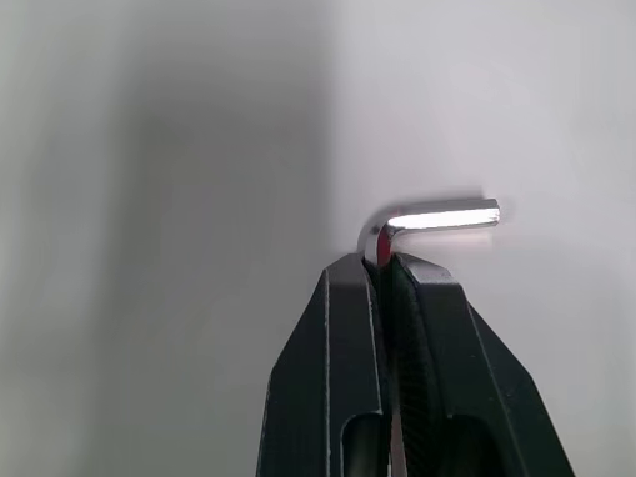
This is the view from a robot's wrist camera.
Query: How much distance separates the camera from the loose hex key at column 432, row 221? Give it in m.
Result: 0.102 m
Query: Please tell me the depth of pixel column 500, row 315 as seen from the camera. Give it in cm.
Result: 9.6 cm
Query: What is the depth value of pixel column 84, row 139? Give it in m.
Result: 0.109 m
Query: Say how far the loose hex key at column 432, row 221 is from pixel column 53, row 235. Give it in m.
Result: 0.080 m
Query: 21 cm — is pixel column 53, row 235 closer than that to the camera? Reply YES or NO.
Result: YES
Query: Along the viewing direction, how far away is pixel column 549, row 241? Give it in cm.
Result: 10.1 cm
